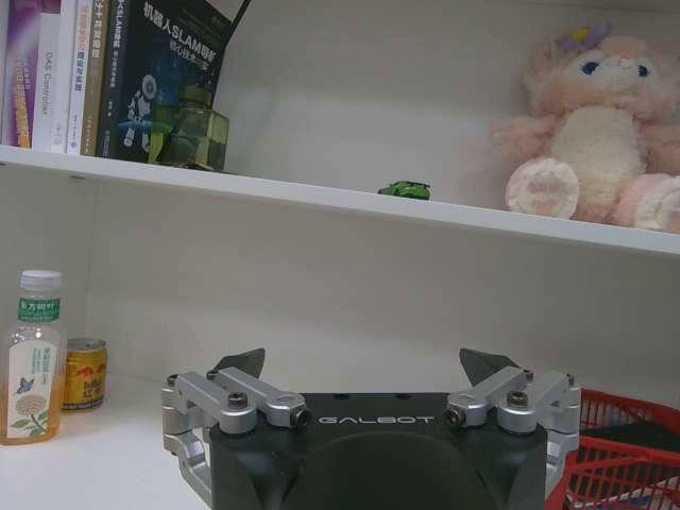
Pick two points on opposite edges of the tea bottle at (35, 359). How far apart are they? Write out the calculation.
Physical size ≈ 20.5 cm
Edges: (26, 443), (45, 270)
Apparent size = √((45 - 26)² + (443 - 270)²) = 174 px
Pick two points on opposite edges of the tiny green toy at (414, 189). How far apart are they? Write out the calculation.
Physical size ≈ 5.1 cm
Edges: (386, 186), (431, 192)
Apparent size = √((431 - 386)² + (192 - 186)²) = 45 px
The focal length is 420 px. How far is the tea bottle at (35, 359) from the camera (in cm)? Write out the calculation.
Distance from the camera = focal length × physical size / apparent size = 420 × 20.5 / 174 = 49.5 cm
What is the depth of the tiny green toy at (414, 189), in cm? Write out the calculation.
Distance from the camera = focal length × physical size / apparent size = 420 × 5.1 / 45 = 47.6 cm
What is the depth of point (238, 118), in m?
0.663
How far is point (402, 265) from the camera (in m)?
0.646
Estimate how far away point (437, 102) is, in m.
0.622
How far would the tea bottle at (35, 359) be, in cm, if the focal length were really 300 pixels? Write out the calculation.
Distance from the camera = focal length × physical size / apparent size = 300 × 20.5 / 174 = 35.3 cm
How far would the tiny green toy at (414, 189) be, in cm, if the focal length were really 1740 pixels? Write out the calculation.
Distance from the camera = focal length × physical size / apparent size = 1740 × 5.1 / 45 = 197.2 cm
